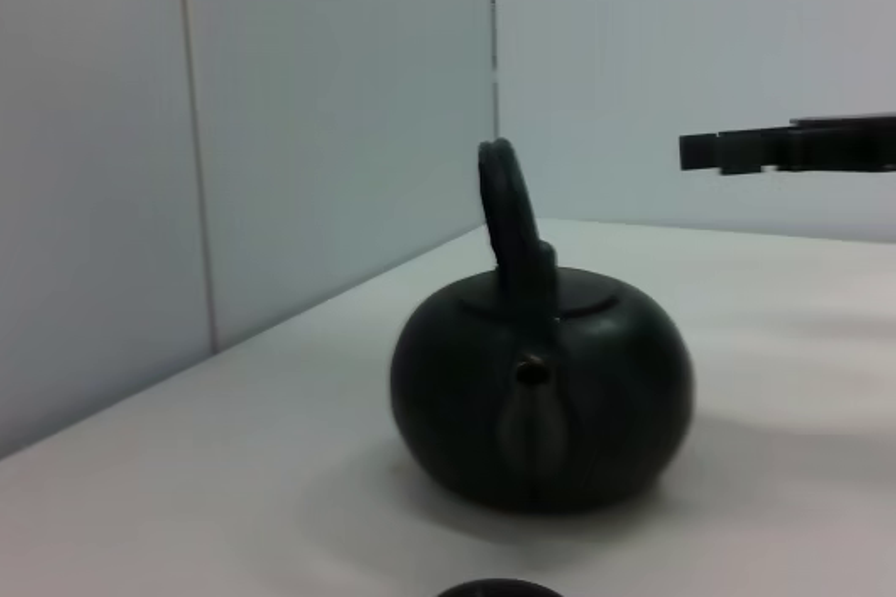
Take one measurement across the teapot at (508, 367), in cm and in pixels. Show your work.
Actual span ≈ 11.6 cm
Edges: (413, 456), (607, 277)
Span in the image = √((607 - 413)² + (456 - 277)²) = 264 px
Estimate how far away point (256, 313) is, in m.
0.696
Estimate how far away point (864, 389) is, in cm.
53.0
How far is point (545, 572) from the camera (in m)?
0.394
